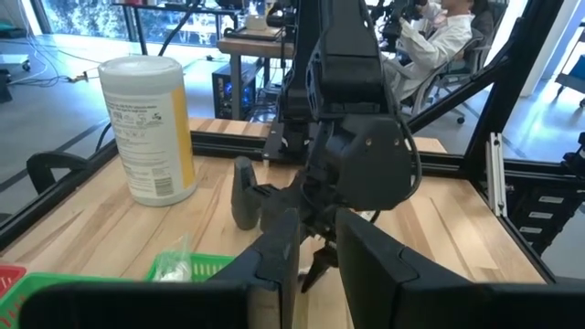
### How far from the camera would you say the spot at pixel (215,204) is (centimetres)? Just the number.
49.5

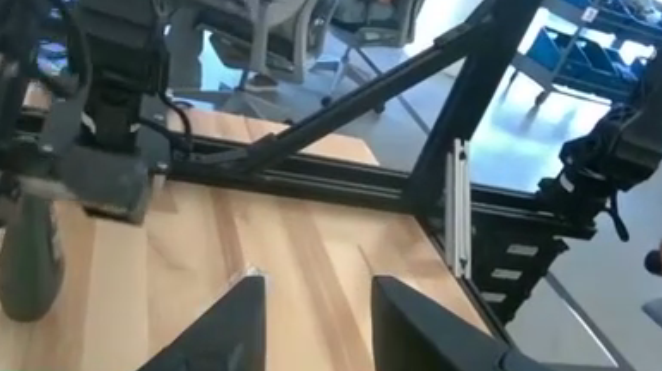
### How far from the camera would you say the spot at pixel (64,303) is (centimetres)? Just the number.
38.4

